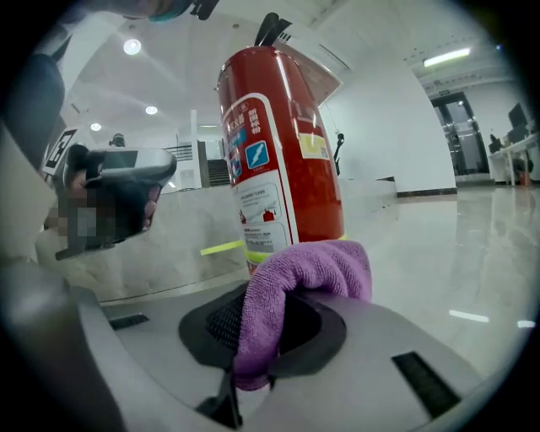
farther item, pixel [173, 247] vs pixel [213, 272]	pixel [213, 272]
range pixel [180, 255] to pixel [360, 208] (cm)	109.0
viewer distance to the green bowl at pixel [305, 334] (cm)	not visible
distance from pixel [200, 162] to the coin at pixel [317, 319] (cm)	coin not found
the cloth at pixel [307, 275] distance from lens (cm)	7.9
